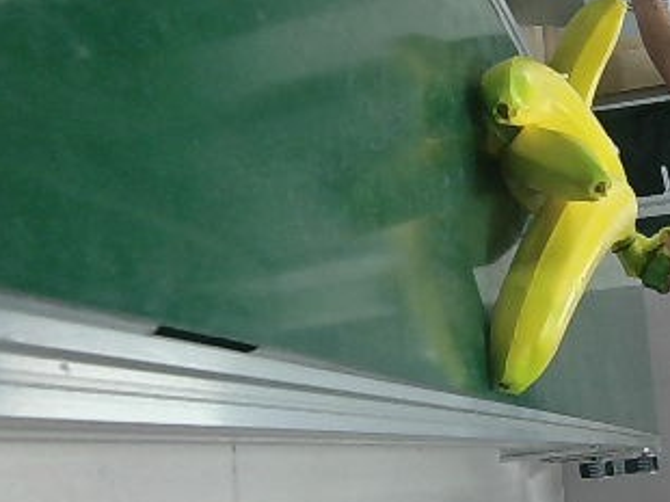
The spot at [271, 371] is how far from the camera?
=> The distance between the lens and the spot at [271, 371] is 264 mm.
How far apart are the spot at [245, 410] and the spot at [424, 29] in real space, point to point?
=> The straight-line distance between the spot at [245, 410] and the spot at [424, 29] is 255 mm.
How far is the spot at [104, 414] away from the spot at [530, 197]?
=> Going straight from the spot at [104, 414] to the spot at [530, 197] covers 426 mm.
